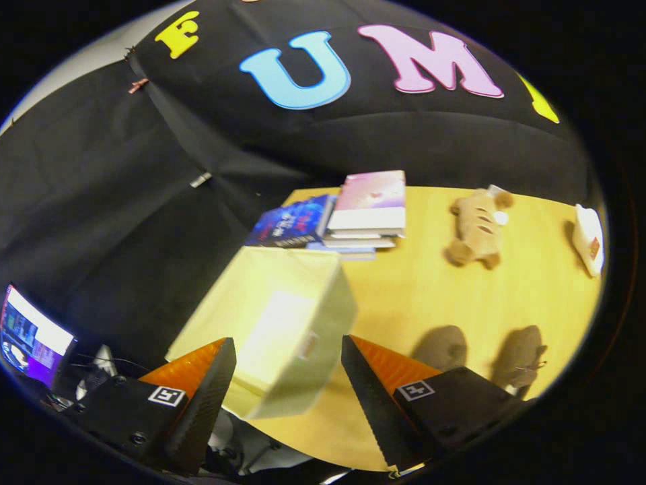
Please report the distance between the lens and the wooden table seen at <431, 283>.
Approx. 39.3 cm.
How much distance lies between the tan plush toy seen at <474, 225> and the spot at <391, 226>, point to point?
Approx. 18.5 cm.
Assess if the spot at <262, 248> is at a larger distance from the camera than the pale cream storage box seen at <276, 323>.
No.
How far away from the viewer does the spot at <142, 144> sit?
Approx. 68.1 cm.
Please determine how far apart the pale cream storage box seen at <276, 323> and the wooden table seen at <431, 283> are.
Approx. 33.0 cm.
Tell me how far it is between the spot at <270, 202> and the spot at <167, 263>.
Approx. 62.3 cm.
